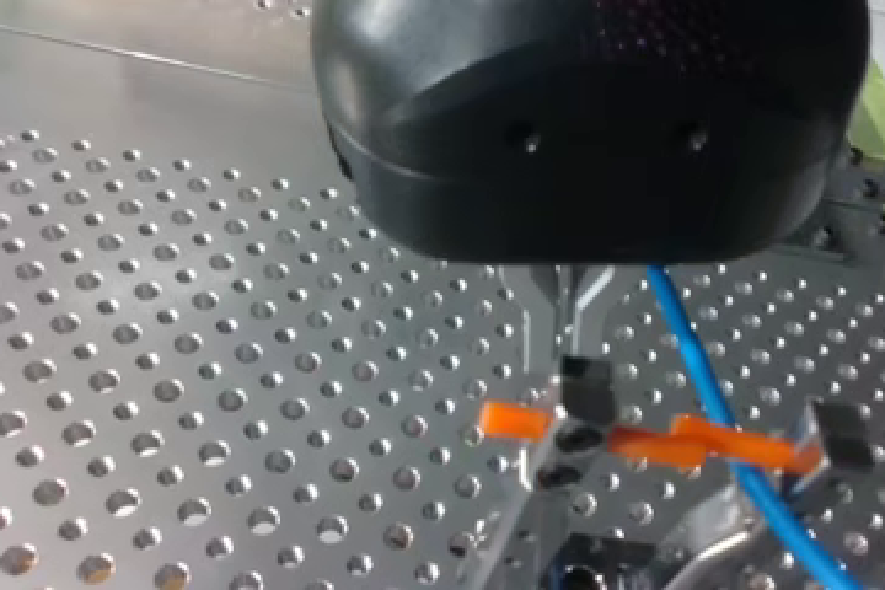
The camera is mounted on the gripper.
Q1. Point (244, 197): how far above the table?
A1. It's 0.0 inches up.

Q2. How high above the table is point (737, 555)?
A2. It's 5.8 inches up.

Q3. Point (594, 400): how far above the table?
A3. Its height is 6.6 inches.

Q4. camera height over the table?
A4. The camera is at 8.7 inches.

